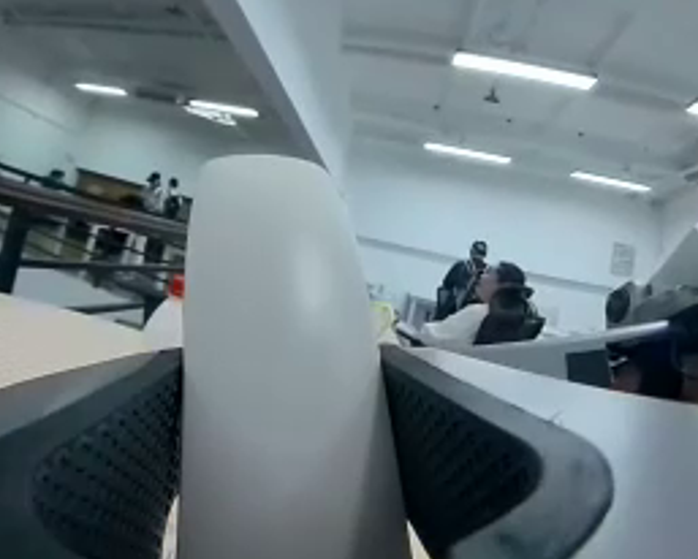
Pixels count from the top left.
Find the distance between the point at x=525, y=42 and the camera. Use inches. Estimated at 148.1 in.
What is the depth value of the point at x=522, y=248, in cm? I'd estimate 628.4 cm.
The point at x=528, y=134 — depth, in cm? Somewhere near 585.9 cm.
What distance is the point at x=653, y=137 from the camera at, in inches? Around 197.9 in.
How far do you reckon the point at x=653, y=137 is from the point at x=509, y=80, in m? Roughly 2.523 m in a straight line.
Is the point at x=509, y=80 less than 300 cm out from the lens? no
